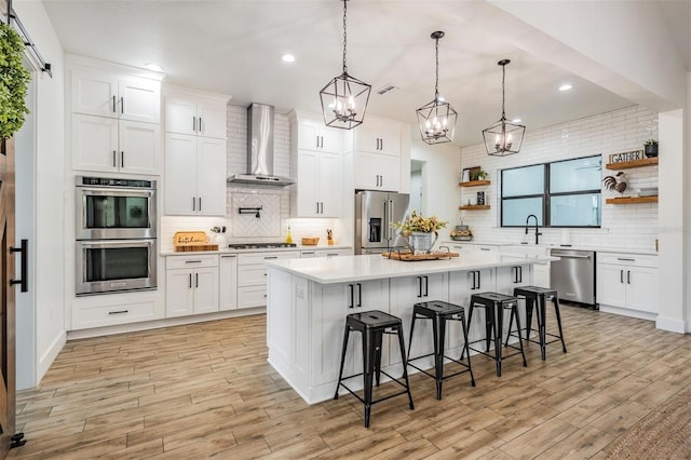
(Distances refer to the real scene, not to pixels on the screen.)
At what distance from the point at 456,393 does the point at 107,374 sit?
2.87 metres

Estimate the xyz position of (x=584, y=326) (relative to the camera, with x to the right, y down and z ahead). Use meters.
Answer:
(3.00, 1.21, 4.46)

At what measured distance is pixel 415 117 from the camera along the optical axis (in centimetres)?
595

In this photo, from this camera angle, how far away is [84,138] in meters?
3.93

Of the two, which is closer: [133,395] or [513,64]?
[133,395]

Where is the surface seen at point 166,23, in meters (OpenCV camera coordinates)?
(-1.62, -1.87, 3.22)

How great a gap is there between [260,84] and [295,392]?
376 cm

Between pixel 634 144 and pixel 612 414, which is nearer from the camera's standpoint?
pixel 612 414

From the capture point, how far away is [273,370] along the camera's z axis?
3.07m

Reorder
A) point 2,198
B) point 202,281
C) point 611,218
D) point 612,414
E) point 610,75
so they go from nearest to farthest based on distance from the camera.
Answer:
point 2,198, point 612,414, point 610,75, point 202,281, point 611,218

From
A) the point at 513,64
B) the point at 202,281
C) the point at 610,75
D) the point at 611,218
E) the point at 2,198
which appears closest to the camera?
the point at 2,198

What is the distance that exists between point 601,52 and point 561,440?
309 cm

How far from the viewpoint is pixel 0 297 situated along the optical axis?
1902 millimetres

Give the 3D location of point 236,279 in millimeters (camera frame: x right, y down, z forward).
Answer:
(-1481, 670, 4852)

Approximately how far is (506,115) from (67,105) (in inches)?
234

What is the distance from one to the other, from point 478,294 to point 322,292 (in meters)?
1.66

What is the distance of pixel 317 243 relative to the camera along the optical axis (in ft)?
19.7

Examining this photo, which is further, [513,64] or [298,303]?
[513,64]

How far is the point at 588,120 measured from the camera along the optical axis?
5.82m

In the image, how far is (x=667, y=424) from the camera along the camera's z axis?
2268mm

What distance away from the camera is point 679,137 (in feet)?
13.8

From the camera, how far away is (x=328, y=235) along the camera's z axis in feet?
20.0

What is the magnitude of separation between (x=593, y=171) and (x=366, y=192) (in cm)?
376
